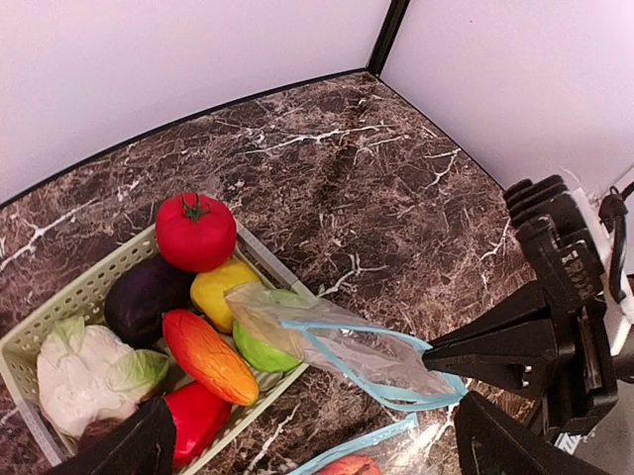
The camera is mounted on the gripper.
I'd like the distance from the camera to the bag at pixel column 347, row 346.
18.3 centimeters
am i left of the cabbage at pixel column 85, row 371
no
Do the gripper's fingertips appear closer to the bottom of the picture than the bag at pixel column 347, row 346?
yes
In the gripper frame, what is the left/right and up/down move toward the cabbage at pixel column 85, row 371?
20.3 centimeters to the left; 12.1 centimeters down
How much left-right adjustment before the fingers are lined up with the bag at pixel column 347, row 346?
1.9 centimeters to the right
